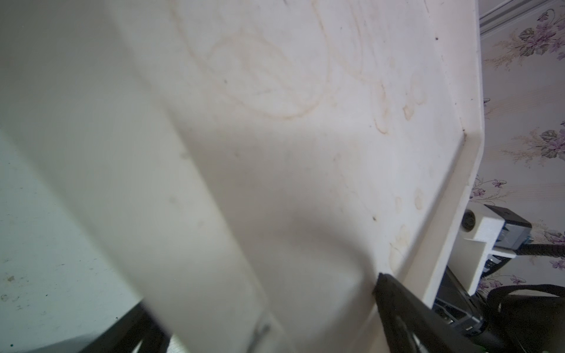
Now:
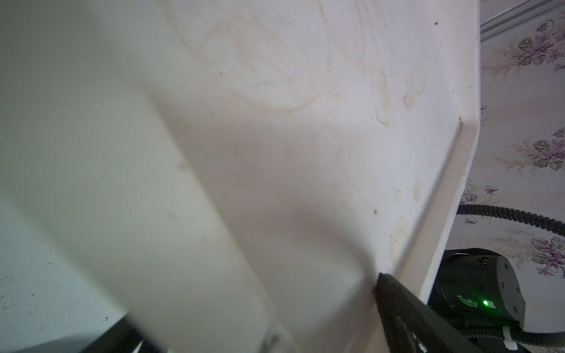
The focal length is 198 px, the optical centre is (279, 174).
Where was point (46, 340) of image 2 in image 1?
[60, 339]
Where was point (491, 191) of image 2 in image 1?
[499, 185]
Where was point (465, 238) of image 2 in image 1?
hidden
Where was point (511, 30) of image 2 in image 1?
[511, 22]
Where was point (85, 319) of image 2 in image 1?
[96, 319]
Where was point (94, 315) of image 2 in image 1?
[105, 315]
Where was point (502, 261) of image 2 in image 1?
moved
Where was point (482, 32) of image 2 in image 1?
[482, 25]
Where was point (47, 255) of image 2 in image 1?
[59, 256]
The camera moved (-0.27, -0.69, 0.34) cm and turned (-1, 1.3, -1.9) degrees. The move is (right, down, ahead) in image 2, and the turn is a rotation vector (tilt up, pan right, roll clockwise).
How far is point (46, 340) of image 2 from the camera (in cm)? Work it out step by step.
Same point in image 1: (60, 339)
Lens distortion: small, but non-square pixels can throw off triangulation
Depth ≈ 19.0 cm
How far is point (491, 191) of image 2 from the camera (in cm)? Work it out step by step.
Same point in image 1: (499, 185)
Lens distortion: small
With the camera's turn undone = (499, 185) rotated by (1, -1.3, 1.9) degrees = (489, 188)
Disparity in y = 188 − 191 = -3 px, too small to triangulate
Depth ≈ 56.1 cm
